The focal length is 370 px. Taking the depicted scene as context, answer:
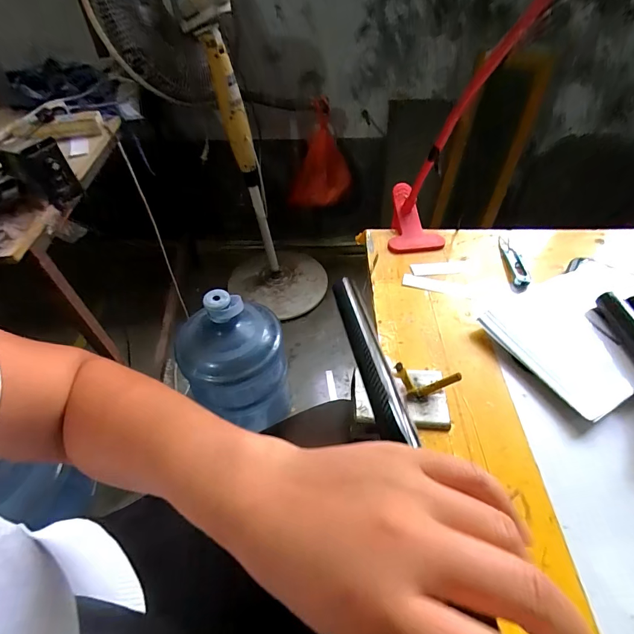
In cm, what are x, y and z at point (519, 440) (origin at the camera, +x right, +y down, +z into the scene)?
(16.9, 10.3, 30.7)

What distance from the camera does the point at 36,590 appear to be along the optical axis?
9.22 inches

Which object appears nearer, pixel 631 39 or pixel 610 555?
pixel 610 555

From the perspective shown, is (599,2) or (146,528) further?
(599,2)

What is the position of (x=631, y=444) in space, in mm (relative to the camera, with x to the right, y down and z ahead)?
(253, 102, 295)

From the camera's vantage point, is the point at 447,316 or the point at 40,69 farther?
the point at 40,69

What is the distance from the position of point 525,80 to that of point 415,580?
1.534m

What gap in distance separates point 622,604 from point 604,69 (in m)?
1.510

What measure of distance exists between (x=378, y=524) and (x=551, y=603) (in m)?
0.058

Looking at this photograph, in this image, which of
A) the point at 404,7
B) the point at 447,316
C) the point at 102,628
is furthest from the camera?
the point at 404,7

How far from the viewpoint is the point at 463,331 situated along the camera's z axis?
383 mm

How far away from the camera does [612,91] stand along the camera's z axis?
1196mm

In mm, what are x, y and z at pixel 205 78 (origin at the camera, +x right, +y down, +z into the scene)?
(-310, -664, 1024)

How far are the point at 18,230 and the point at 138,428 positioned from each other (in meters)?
0.517

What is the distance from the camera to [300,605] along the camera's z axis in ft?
0.484

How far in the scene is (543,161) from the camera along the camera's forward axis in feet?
4.671

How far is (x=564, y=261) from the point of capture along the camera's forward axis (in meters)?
0.441

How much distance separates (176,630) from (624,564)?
36.0 centimetres

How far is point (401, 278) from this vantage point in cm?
43.7

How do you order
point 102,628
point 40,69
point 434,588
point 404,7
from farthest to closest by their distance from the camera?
point 404,7 > point 40,69 > point 102,628 > point 434,588

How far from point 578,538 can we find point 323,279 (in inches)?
48.18

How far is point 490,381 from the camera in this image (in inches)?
13.49

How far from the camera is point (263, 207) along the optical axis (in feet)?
4.105
